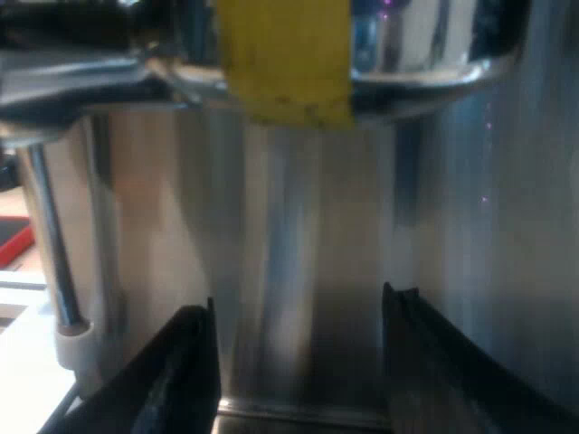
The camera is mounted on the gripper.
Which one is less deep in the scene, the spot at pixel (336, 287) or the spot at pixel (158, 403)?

The spot at pixel (158, 403), by the look of it.

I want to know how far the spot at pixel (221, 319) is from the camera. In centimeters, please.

I'd say 18.5 cm.

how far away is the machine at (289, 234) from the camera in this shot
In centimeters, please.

About 16.5 cm from the camera.

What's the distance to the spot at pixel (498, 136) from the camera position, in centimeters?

The depth is 14.1 cm.

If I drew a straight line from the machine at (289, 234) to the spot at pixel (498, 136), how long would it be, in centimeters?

Just about 6.4 cm.

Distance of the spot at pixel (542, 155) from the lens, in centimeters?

About 14.2 cm from the camera.

